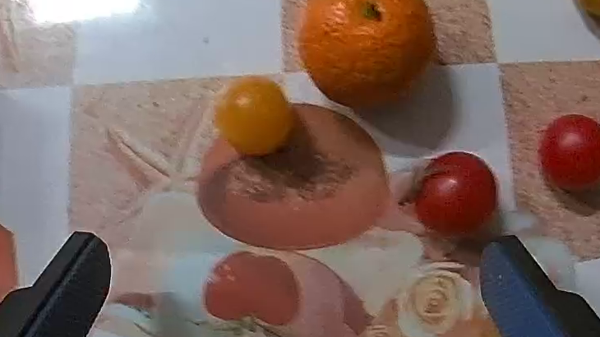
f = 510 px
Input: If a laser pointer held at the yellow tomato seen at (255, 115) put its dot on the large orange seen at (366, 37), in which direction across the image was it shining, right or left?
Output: right
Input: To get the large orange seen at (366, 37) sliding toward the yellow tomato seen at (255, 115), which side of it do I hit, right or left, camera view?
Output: right
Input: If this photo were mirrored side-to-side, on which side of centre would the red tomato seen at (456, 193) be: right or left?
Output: left
